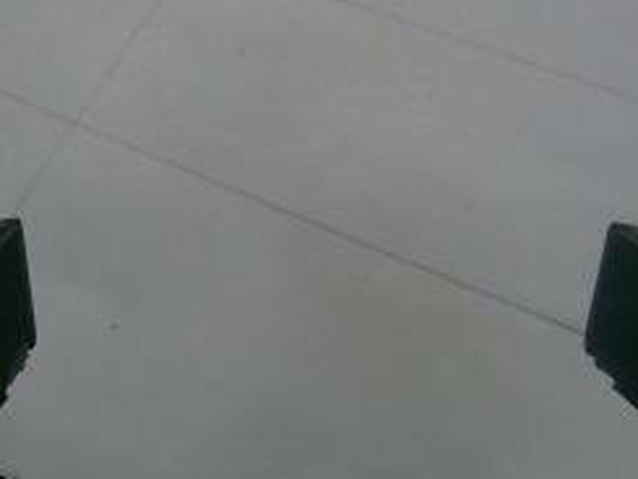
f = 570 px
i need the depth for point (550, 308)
18.9 cm
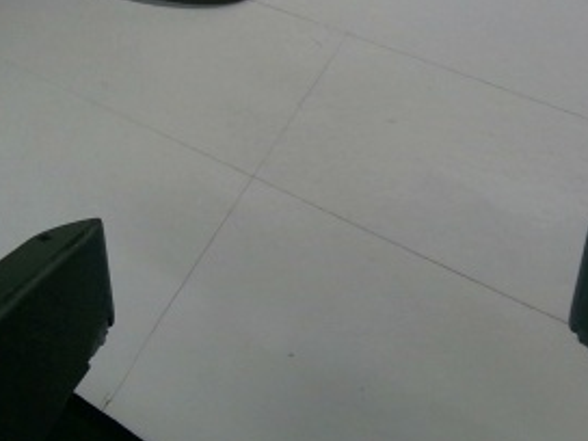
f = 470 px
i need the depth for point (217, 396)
17.3 cm
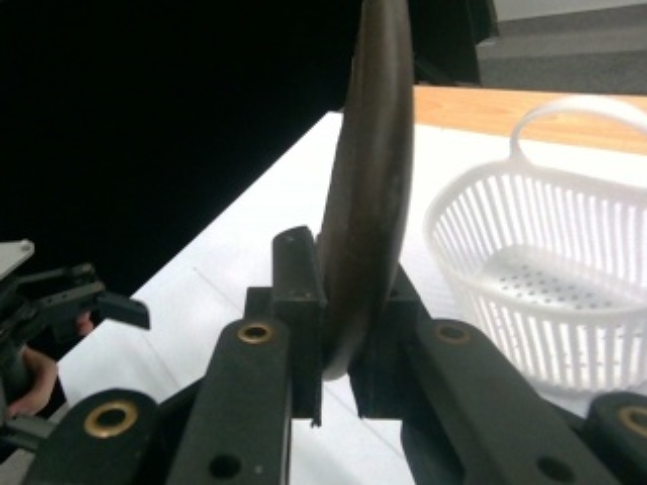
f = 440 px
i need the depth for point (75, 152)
102.8 cm
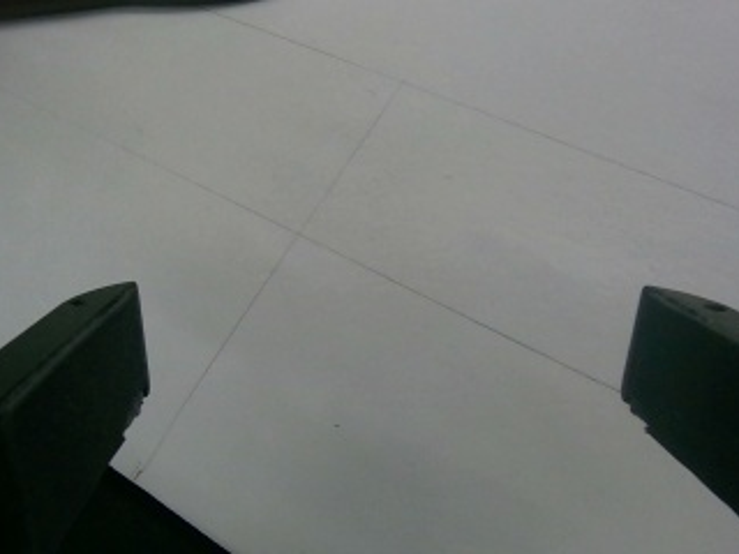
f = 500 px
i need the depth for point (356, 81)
23.8 cm
